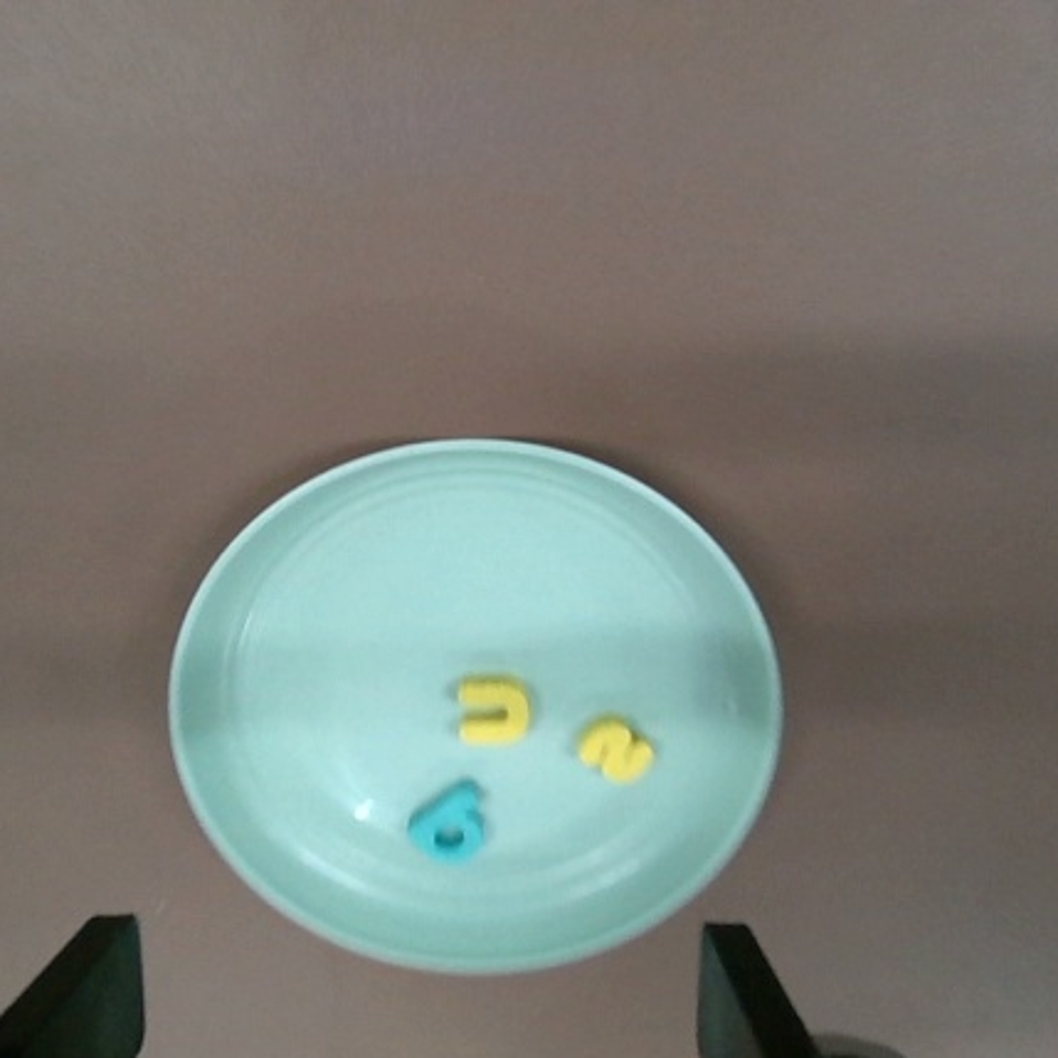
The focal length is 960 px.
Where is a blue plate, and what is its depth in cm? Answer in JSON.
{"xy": [477, 691], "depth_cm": 32.6}
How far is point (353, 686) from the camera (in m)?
0.33
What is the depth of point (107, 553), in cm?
31.7
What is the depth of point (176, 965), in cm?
38.7
